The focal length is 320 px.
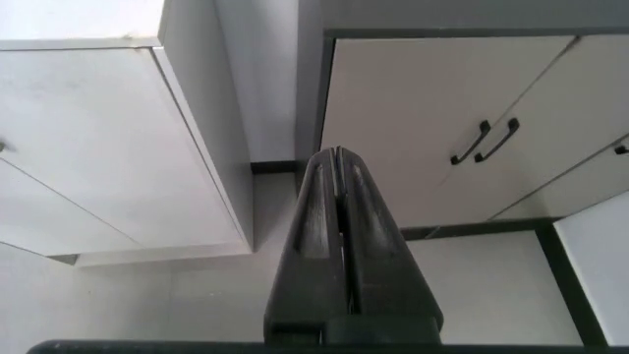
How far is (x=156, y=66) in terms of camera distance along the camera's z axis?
1.277 ft

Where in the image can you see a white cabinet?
(443, 108)
